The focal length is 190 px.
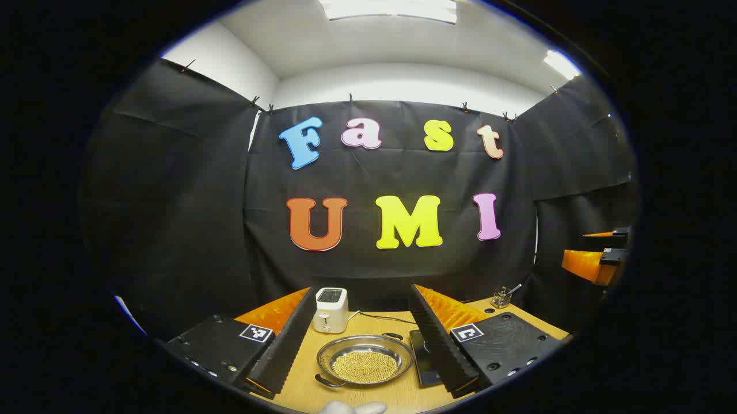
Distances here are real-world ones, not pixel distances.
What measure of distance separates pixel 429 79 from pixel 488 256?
1654 mm

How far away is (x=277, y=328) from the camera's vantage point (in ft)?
0.233

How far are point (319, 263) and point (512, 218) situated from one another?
1.067 meters

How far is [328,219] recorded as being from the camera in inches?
34.87

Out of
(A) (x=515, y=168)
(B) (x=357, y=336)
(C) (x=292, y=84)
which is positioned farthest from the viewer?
(C) (x=292, y=84)

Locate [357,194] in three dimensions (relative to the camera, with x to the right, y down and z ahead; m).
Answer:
(-0.046, -0.087, 0.912)

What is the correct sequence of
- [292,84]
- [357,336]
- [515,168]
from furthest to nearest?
[292,84] → [515,168] → [357,336]

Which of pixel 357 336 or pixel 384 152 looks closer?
pixel 357 336

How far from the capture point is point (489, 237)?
2.686ft

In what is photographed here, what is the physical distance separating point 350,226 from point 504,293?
866 mm

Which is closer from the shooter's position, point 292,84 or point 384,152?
point 384,152

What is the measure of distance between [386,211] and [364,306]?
0.570 m

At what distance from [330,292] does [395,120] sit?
1.064 metres

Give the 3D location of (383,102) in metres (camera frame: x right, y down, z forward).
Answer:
(0.108, -0.767, 0.964)

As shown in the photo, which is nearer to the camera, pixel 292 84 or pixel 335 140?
pixel 335 140

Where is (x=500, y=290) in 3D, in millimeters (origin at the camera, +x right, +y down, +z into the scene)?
(734, 502, 716)

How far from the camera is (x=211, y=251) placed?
2.007 feet

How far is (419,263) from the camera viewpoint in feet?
2.804

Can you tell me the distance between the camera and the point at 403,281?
842mm

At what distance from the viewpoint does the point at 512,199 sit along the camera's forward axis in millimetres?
799

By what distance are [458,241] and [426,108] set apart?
3.056 ft

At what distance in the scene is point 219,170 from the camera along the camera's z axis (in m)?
0.705

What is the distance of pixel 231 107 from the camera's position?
2.364 ft
